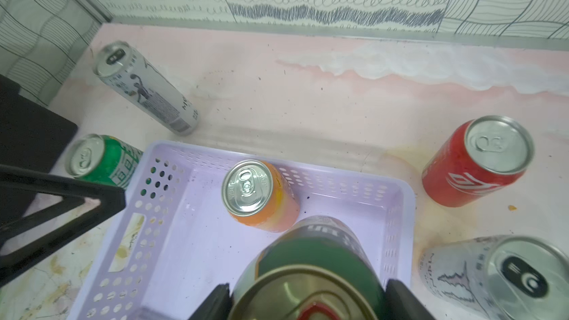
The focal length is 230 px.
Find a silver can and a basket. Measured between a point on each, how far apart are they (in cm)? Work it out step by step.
Silver can: pixel (121, 67), depth ~ 27.6 cm
Basket: pixel (175, 247), depth ~ 33.8 cm
Offset in the image plane ~ 22.7 cm
Depth offset = 33.8 - 27.6 = 6.2 cm
Total distance = sqrt(offset in the image plane**2 + depth offset**2) = sqrt(22.7**2 + 6.2**2) = 23.5 cm
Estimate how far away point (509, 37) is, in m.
0.381
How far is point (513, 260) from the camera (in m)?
0.146
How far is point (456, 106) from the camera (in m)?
0.341
